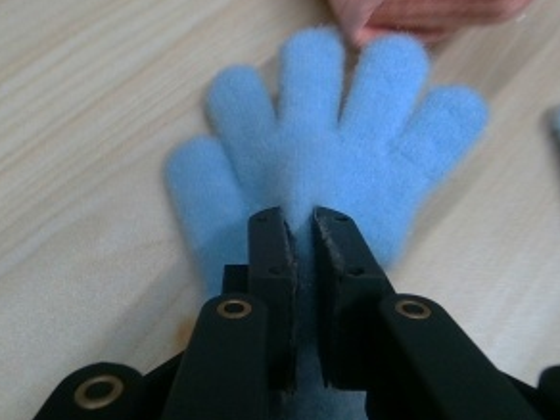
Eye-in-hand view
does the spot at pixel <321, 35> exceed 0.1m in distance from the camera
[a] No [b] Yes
[b]
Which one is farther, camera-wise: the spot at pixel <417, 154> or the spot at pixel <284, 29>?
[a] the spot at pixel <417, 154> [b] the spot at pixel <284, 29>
[b]
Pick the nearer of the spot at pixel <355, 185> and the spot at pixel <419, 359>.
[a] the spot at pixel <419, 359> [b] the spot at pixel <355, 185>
[a]
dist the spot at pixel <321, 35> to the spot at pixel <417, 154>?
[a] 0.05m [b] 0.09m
[a]
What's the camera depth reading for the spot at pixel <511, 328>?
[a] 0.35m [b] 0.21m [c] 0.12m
[c]
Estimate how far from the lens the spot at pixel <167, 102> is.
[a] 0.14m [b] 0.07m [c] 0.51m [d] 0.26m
[a]
